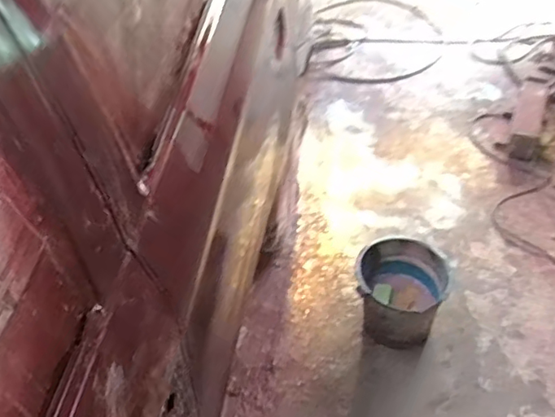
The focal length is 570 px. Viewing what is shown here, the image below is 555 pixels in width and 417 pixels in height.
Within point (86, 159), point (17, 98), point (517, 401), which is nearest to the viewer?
point (17, 98)

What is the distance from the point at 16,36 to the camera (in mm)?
515

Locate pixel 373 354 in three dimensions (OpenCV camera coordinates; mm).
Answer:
(267, 408, 1600)

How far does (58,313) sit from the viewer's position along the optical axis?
21.39 inches

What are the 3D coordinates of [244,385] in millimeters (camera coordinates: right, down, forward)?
(-92, 492, 1592)

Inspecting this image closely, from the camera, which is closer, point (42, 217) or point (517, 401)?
point (42, 217)

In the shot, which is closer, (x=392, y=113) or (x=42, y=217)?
(x=42, y=217)

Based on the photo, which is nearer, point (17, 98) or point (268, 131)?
point (17, 98)

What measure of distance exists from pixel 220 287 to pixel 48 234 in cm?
126.2

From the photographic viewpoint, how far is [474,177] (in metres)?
1.974

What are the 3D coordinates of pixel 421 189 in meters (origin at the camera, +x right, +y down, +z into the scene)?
(0.498, -0.066, 1.987)

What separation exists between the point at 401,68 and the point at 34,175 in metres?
2.304

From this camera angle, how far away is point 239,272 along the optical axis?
1839 millimetres

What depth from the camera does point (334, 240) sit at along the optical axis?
6.377ft

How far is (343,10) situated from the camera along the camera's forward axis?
278.9 centimetres

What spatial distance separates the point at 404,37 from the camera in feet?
8.668

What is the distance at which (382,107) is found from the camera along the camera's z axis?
7.546 feet

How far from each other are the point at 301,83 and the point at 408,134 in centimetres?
51.3

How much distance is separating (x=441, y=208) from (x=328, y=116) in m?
0.690

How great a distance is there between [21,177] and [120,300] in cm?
18.2

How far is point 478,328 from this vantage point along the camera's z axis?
63.25 inches

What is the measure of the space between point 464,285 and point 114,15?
134.4 cm

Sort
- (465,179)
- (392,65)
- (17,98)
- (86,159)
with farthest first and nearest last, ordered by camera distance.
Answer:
(392,65)
(465,179)
(86,159)
(17,98)
